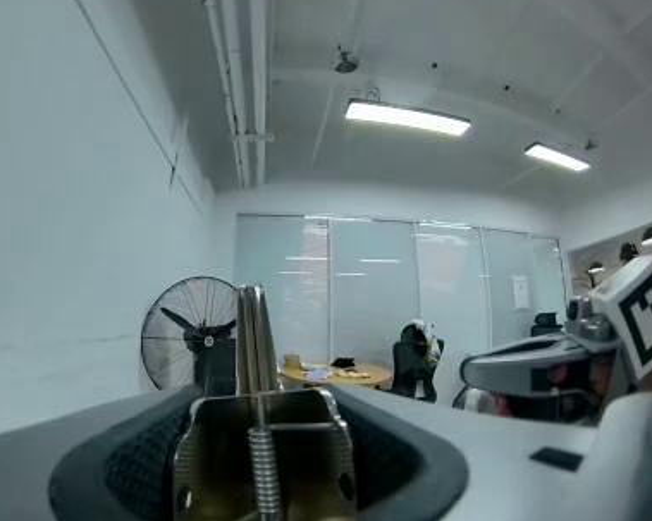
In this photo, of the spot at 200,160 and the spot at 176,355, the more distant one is the spot at 200,160.
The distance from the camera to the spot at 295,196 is 10.3 feet.
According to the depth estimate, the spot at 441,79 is 9.0 feet from the camera.
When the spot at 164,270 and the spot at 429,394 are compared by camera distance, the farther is the spot at 429,394.
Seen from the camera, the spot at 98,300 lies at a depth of 2.4 feet.
